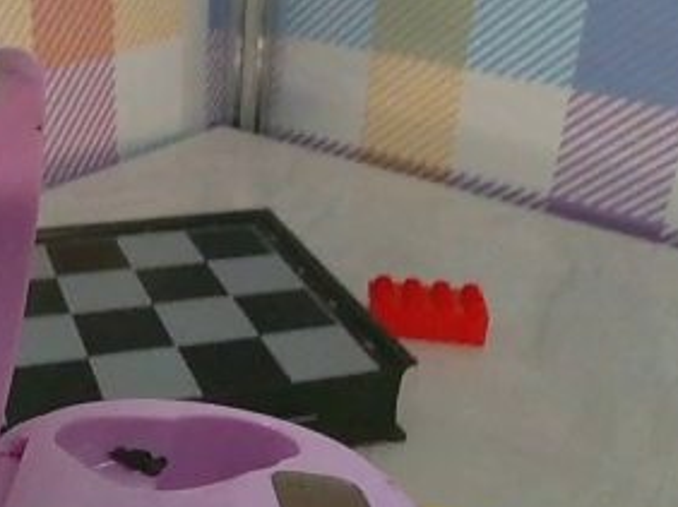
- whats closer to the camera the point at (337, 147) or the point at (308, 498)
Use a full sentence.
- Of the two, the point at (337, 147) and the point at (308, 498), the one nearest the camera is the point at (308, 498).
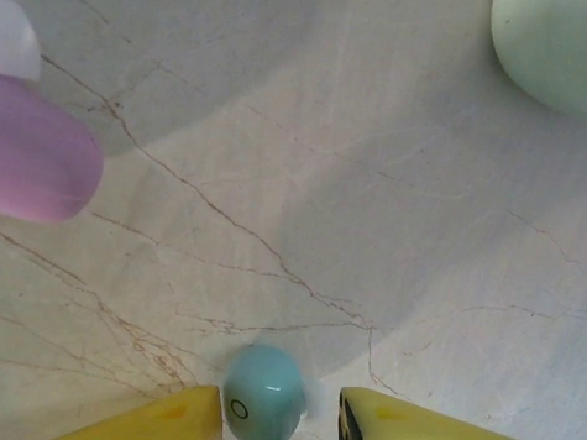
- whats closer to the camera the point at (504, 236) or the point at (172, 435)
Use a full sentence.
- Of the two, the point at (504, 236) and the point at (172, 435), the one nearest the camera is the point at (172, 435).
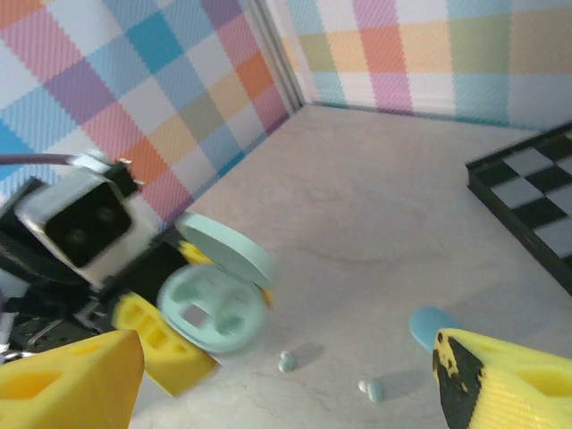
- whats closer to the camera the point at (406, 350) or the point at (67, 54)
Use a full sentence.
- Of the two, the point at (406, 350) and the point at (67, 54), the one nearest the camera is the point at (406, 350).
